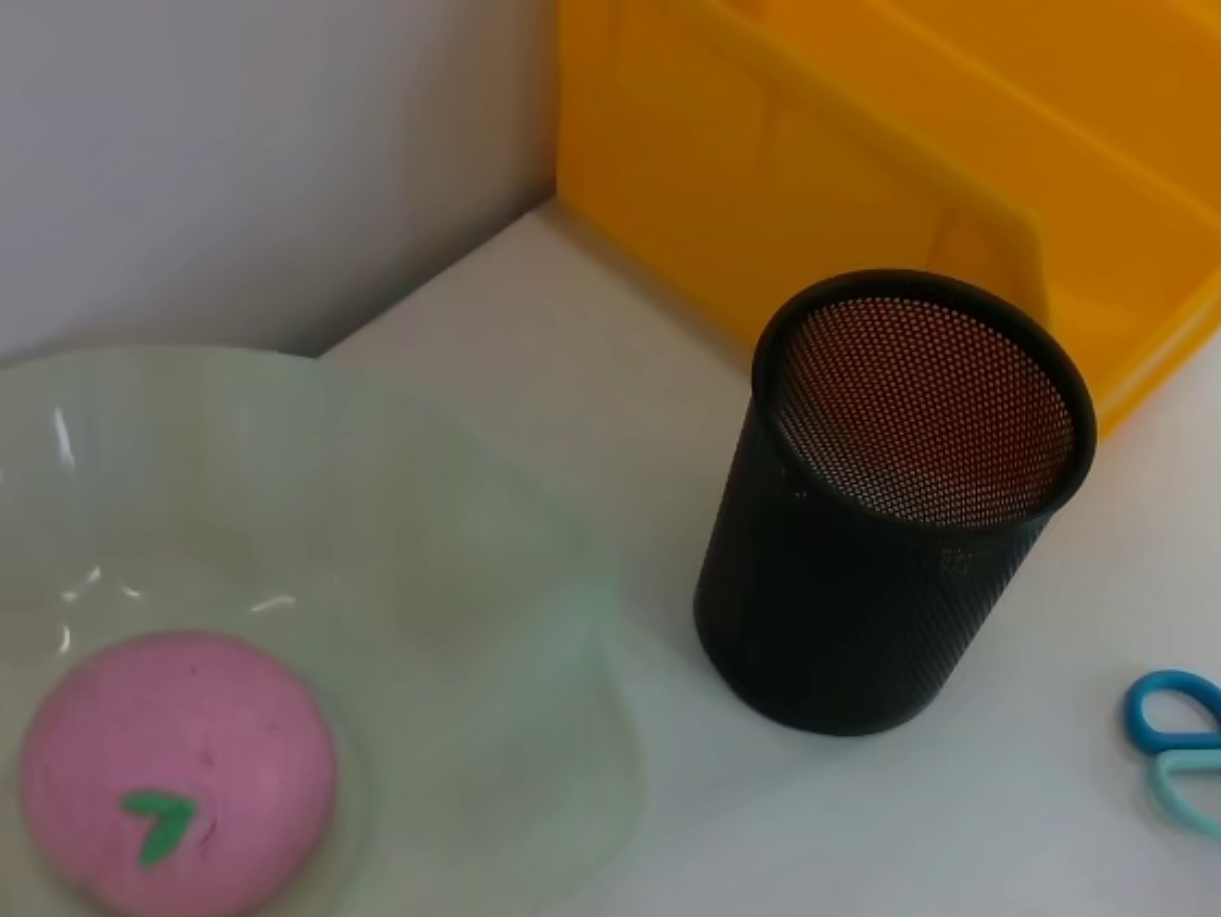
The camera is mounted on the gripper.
<question>how wide the pen holder at x=891, y=533 is, in centimeters? Roughly is fine.</question>
<answer>8</answer>
<question>How long do you think the pen holder at x=891, y=533 is, in centimeters? Roughly is fine.</question>
<answer>13</answer>
<question>Please determine how far apart the plate at x=459, y=566 and the bin at x=870, y=153 are. I need it in centimeters. Roughly is fine.</question>
<answer>16</answer>
<question>Please identify which of the plate at x=459, y=566 and the pen holder at x=891, y=533 is nearest the camera.</question>
<answer>pen holder</answer>
